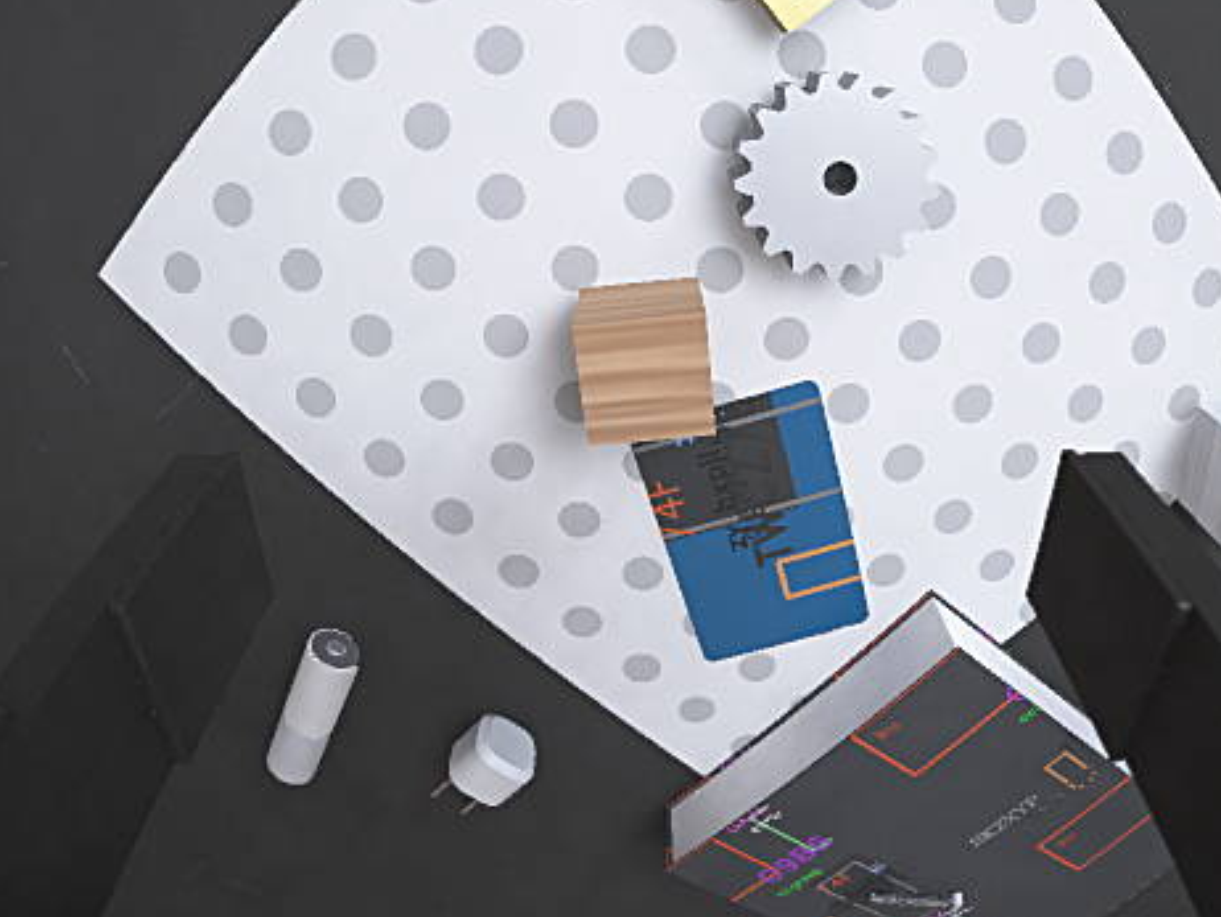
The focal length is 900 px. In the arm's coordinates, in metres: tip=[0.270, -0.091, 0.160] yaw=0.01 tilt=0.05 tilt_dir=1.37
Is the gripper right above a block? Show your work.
Block: at (643, 360)
Where the gripper would land: (644, 271)
Gap right in the picture ≈ 0.000 m
Gap up in the picture ≈ -0.013 m
Picture right, in the arm's axes = (cos(yaw), sin(yaw)) = (cos(0.01), sin(0.01)) = (1.000, 0.010)
Picture up, in the arm's axes = (-sin(yaw), cos(yaw)) = (-0.010, 1.000)
Move = gap right × picture right + gap up × picture up = 0.000 × (1.000, 0.010) + (-0.013) × (-0.010, 1.000) = (0.000, -0.013) m
Goal = tip + move = (0.270, -0.091) + (0.000, -0.013) = (0.270, -0.104) m
Distance to move = √(0.000² + (-0.013)²) = 0.013 m
Lined up (within 0.02 m)? 0.013 < 0.02, so yes
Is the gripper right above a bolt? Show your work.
Bolt: at (918, 899)
Where the gripper would land: (644, 271)
Gap right in the picture ≈ 0.098 m
Gap up in the picture ≈ -0.222 m
Picture right, in the arm's axes = (cos(yaw), sin(yaw)) = (cos(0.01), sin(0.01)) = (1.000, 0.010)
Picture up, in the arm's axes = (-sin(yaw), cos(yaw)) = (-0.010, 1.000)
Move = gap right × picture right + gap up × picture up = 0.098 × (1.000, 0.010) + (-0.222) × (-0.010, 1.000) = (0.100, -0.221) m
Goal = tip + move = (0.270, -0.091) + (0.100, -0.221) = (0.370, -0.312) m
Distance to move = √(0.100² + (-0.221)²) = 0.243 m
Lined up (within 0.02 m)? 0.243 ≥ 0.02, so no
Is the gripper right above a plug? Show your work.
Plug: at (490, 762)
Where the gripper would land: (644, 271)
Gap right in the picture ≈ -0.051 m
Gap up in the picture ≈ -0.153 m
Picture right, in the arm's axes = (cos(yaw), sin(yaw)) = (cos(0.01), sin(0.01)) = (1.000, 0.010)
Picture up, in the arm's axes = (-sin(yaw), cos(yaw)) = (-0.010, 1.000)
Move = gap right × picture right + gap up × picture up = -0.051 × (1.000, 0.010) + (-0.153) × (-0.010, 1.000) = (-0.049, -0.154) m
Goal = tip + move = (0.270, -0.091) + (-0.049, -0.154) = (0.221, -0.245) m
Distance to move = √((-0.049)² + (-0.154)²) = 0.162 m
Lined up (within 0.02 m)? 0.162 ≥ 0.02, so no
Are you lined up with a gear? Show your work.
Gear: at (854, 196)
Where the gripper would land: (644, 271)
Gap right in the picture ≈ 0.050 m
Gap up in the picture ≈ 0.022 m
Picture right, in the arm's axes = (cos(yaw), sin(yaw)) = (cos(0.01), sin(0.01)) = (1.000, 0.010)
Picture up, in the arm's axes = (-sin(yaw), cos(yaw)) = (-0.010, 1.000)
Move = gap right × picture right + gap up × picture up = 0.050 × (1.000, 0.010) + 0.022 × (-0.010, 1.000) = (0.050, 0.022) m
Goal = tip + move = (0.270, -0.091) + (0.050, 0.022) = (0.320, -0.069) m
Distance to move = √(0.050² + 0.022²) = 0.055 m
Lined up (within 0.02 m)? 0.055 ≥ 0.02, so no
